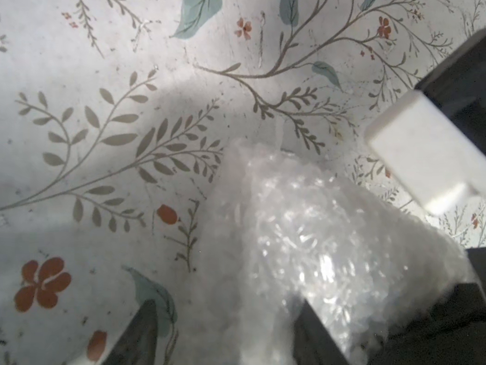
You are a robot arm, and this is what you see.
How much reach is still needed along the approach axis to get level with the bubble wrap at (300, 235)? About 11 millimetres.
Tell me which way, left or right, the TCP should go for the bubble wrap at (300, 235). Right.
